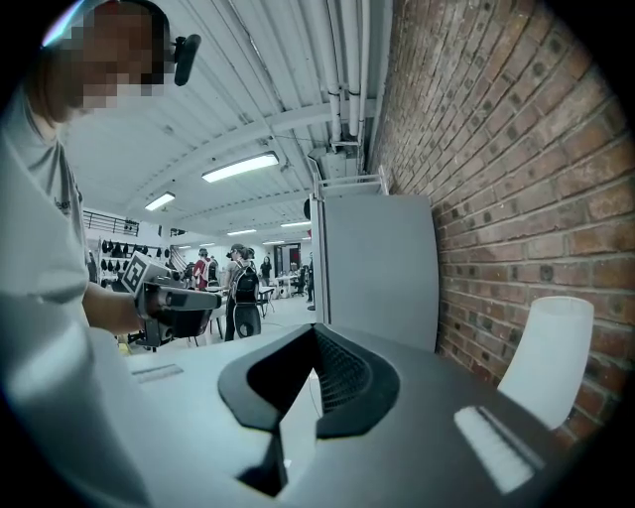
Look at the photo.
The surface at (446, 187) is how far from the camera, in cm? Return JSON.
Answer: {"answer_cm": 49.9}
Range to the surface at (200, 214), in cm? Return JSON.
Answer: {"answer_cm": 379.6}
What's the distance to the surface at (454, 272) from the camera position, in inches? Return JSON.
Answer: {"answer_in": 19.8}
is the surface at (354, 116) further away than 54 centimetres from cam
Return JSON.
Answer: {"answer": true}
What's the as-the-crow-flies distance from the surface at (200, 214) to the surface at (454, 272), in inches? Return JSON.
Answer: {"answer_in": 212.4}
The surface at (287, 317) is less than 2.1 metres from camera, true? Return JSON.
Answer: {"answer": false}
